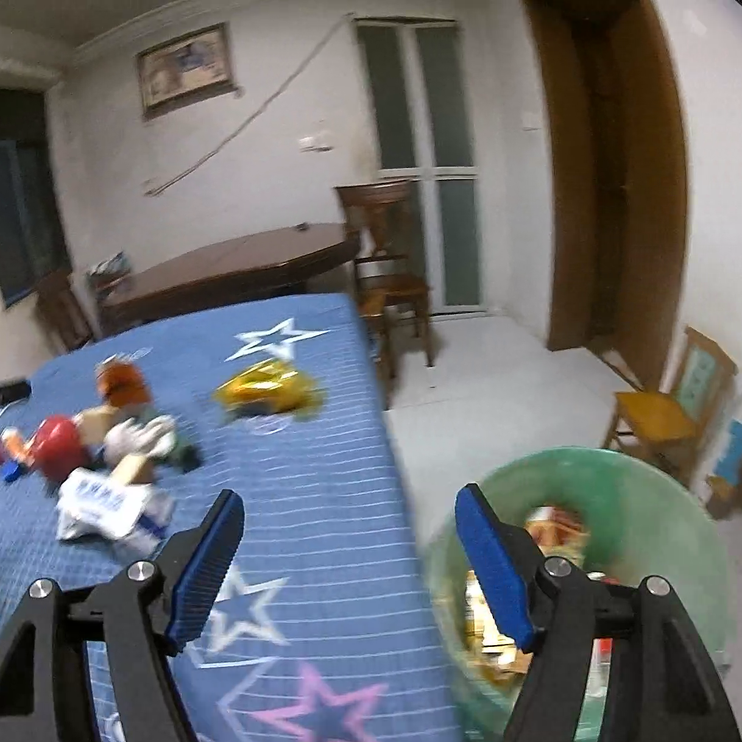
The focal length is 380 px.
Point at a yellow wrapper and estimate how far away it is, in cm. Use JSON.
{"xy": [271, 386], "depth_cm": 35.2}
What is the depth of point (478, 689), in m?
0.129
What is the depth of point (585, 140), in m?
1.183
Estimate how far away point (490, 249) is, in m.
2.047
